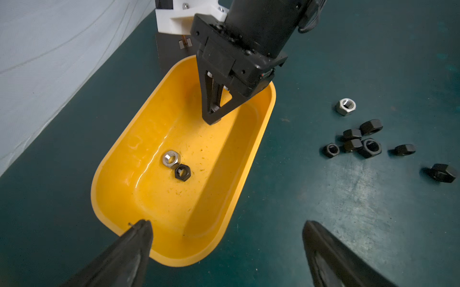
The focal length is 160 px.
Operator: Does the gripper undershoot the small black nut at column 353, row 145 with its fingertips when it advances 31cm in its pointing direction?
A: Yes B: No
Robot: B
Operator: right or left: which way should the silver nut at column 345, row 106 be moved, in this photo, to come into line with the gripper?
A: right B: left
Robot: B
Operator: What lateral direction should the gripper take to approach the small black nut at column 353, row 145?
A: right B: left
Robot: A
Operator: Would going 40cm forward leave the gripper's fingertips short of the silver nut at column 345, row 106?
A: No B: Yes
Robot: A
